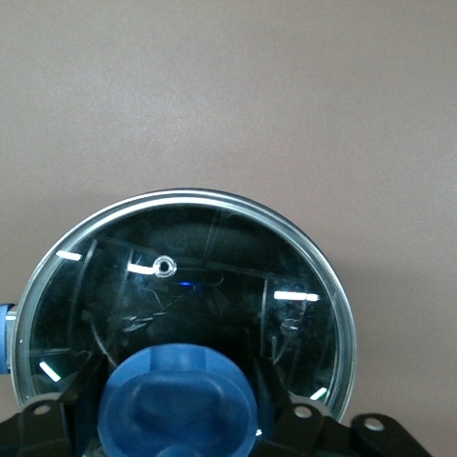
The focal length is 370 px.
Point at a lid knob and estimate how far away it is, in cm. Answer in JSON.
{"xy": [177, 401], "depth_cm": 13.4}
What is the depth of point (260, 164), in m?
0.258
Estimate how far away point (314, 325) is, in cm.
18.2
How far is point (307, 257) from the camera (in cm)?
17.9
